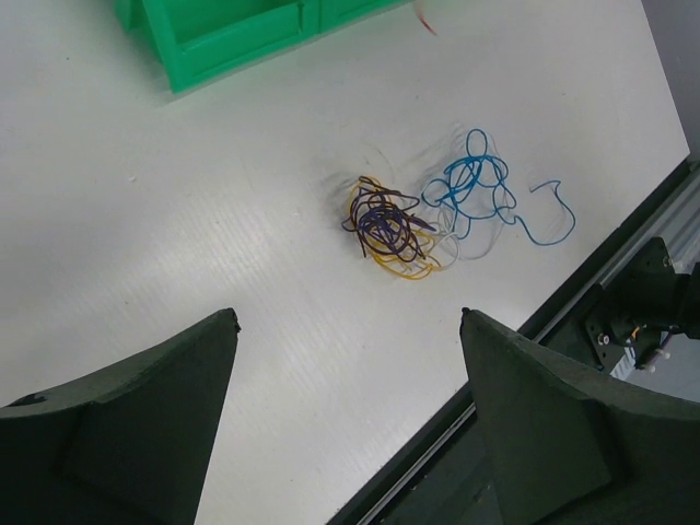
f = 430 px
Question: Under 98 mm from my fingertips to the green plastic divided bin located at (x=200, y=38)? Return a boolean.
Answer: false

